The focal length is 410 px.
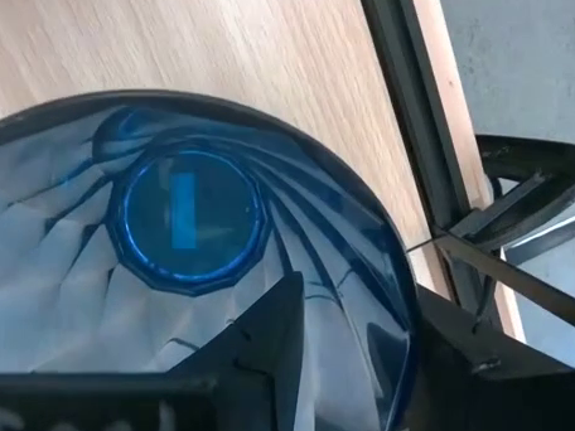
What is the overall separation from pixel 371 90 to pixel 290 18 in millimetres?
48

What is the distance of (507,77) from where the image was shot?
106.7cm

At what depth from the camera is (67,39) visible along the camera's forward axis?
0.562ft

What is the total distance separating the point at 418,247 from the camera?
23.6 centimetres

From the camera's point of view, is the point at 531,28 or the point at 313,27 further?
the point at 531,28

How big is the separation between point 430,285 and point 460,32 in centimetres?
99.0

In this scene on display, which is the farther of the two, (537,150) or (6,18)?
(537,150)

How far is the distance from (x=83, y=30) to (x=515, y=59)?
1.17 m

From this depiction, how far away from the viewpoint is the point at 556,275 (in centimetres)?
124.2

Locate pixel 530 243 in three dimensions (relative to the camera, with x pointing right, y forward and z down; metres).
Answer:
(0.729, 1.197, 0.085)

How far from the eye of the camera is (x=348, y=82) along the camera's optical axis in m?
0.19

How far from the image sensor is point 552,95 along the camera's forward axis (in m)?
1.10

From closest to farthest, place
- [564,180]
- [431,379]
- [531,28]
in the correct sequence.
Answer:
[431,379]
[564,180]
[531,28]

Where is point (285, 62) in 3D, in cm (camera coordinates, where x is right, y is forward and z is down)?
(-0.1, 18.5, -6.9)

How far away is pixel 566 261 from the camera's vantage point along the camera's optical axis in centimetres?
123.6

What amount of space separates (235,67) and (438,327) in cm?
15.1

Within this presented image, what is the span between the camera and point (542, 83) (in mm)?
1085

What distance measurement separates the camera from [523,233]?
214 mm

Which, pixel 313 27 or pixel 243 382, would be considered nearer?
pixel 243 382

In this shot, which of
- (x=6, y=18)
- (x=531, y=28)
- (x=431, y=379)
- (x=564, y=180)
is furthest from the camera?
(x=531, y=28)

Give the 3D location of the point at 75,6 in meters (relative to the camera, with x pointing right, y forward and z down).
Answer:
(-0.088, 0.172, -0.087)

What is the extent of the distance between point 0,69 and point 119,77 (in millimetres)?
45

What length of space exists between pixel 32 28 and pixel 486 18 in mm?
1137
